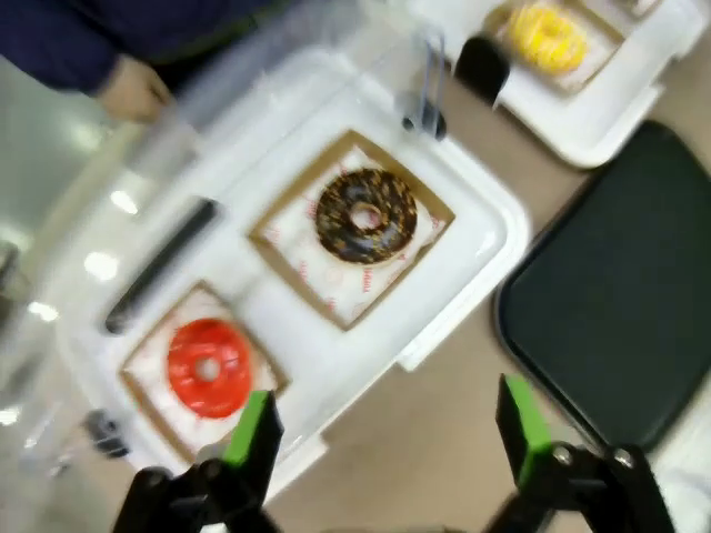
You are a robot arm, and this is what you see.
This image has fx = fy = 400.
If a grasp were aimed at the exact centre of this view, on which side of the red-glazed donut at (208,354) would the gripper close, left or right?
Answer:
Right
Cutting the print down the middle and keeping only the right piece, would you still have most of the red-glazed donut at (208,354)?
Answer:
No
